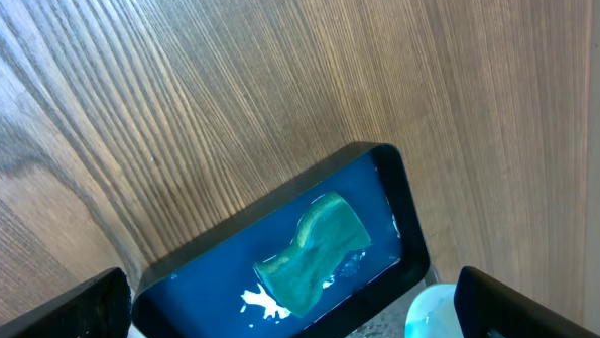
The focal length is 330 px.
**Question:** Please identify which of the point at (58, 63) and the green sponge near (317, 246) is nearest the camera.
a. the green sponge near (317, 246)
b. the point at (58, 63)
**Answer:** b

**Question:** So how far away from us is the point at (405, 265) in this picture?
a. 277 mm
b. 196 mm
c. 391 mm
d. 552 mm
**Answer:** c

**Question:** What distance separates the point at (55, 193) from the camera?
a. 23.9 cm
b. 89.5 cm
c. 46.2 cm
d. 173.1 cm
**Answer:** a

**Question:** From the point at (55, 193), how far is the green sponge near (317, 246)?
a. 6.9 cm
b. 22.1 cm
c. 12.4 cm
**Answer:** b

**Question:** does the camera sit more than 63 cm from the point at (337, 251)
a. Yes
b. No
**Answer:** b

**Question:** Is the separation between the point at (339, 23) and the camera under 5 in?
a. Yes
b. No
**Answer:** b

